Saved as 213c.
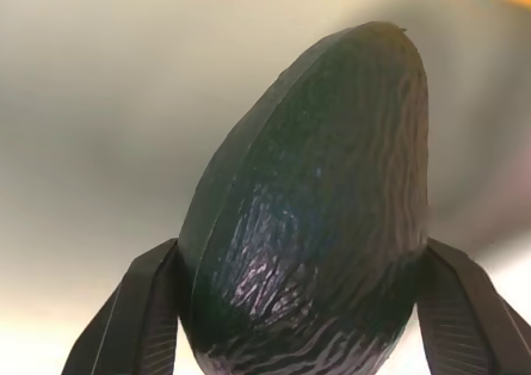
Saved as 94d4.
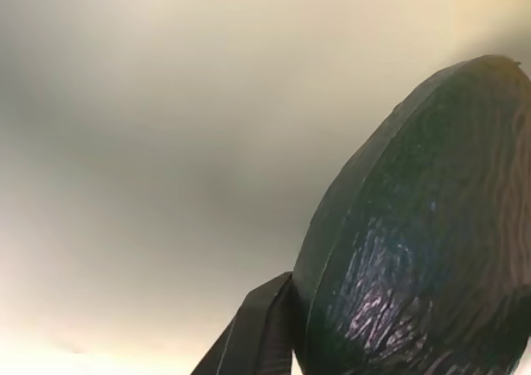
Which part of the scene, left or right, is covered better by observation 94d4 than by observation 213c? left
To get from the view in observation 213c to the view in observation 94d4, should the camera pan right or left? left
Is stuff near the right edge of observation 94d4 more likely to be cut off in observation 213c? no
